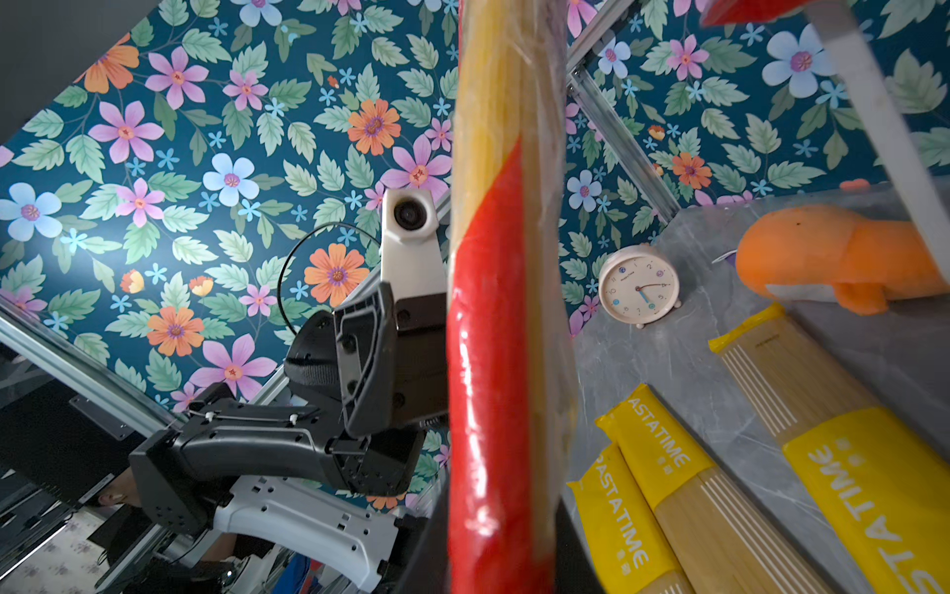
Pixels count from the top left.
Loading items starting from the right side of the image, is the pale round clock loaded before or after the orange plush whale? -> after
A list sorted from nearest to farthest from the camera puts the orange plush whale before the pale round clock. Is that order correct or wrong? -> correct
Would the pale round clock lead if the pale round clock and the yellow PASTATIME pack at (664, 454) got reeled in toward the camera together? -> no
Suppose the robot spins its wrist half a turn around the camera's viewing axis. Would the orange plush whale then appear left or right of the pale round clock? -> left
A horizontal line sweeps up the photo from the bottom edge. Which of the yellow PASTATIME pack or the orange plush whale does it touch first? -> the yellow PASTATIME pack
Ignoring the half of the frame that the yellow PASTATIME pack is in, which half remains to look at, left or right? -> left
